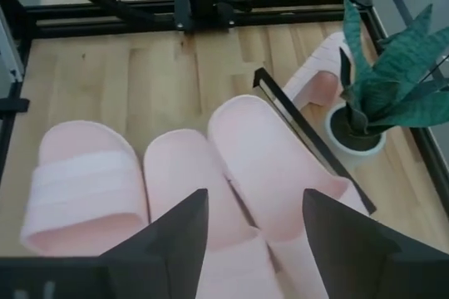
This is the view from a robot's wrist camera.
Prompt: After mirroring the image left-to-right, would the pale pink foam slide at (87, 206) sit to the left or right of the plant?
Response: Right.

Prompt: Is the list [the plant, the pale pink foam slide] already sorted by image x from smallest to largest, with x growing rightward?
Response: No.

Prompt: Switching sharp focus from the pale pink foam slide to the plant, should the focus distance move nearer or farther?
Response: Farther.

